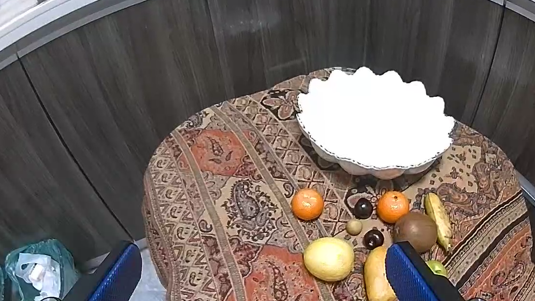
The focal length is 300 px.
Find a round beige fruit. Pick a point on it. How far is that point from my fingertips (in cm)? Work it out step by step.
Where the fingertips would meet: pixel (263, 235), depth ≈ 13.1 cm
Round beige fruit: pixel (329, 256), depth ≈ 32.5 cm
Ahead = object depth − fingertip depth = 32.5 − 13.1 = 19.4 cm
Right of the fingertips ≈ 7.7 cm
Down from the fingertips ≈ 7.9 cm
Distance = √(ahead² + right² + down²) = √(19.4² + 7.7² + 7.9²) = 22.3 cm
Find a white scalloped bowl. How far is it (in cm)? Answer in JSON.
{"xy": [348, 119], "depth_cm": 55.5}
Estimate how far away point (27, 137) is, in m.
0.502
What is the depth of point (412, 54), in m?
0.643
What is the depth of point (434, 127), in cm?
47.4
